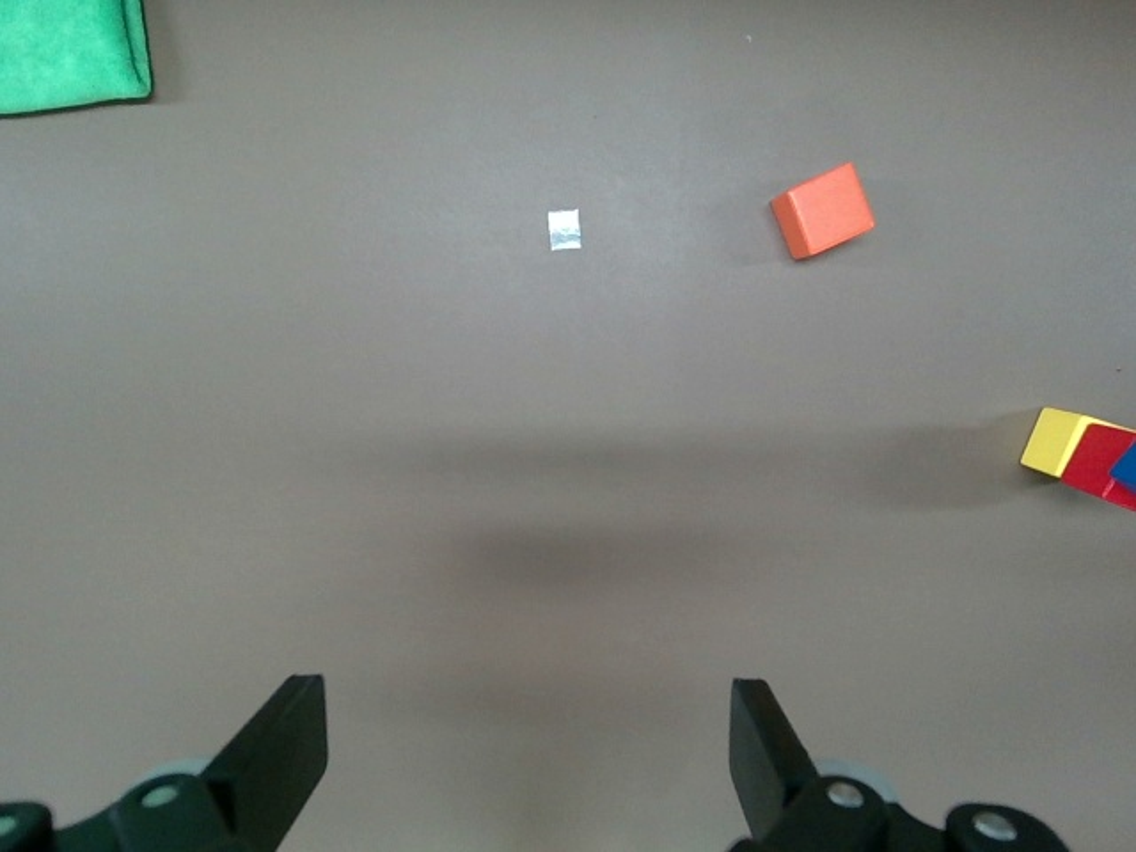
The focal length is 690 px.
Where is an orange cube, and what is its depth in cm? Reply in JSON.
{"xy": [824, 210], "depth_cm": 48.2}
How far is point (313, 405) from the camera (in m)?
0.573
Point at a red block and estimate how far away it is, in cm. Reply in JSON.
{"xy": [1104, 457], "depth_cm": 48.3}
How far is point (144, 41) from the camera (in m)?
0.523
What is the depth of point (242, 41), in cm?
52.4
